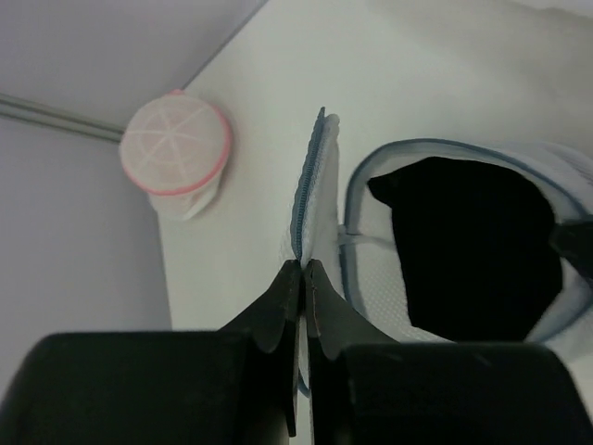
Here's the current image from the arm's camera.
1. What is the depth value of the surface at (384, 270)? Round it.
35 cm.
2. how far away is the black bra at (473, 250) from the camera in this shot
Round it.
30 cm.
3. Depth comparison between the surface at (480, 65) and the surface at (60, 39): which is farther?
The surface at (60, 39).
